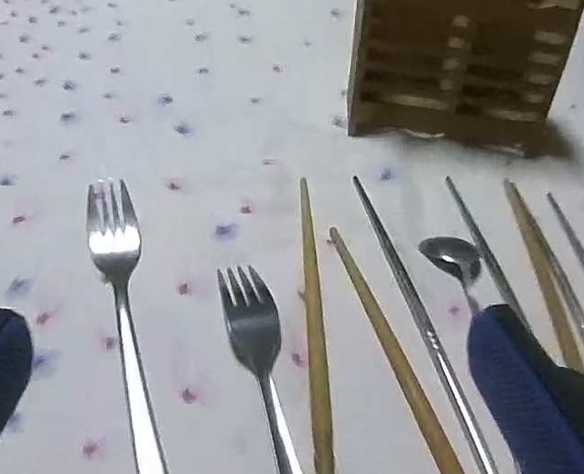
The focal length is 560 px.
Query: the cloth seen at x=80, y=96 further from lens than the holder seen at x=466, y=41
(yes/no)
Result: yes
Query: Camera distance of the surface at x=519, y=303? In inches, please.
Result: Estimated at 11.8 in.
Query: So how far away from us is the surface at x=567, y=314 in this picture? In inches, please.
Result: It's roughly 11.6 in from the lens.
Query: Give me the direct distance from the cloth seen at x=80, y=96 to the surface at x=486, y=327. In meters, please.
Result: ~0.403 m
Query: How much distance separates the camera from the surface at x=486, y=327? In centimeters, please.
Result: I'd say 10.6 cm.
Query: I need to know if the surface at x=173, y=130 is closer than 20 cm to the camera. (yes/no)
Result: no
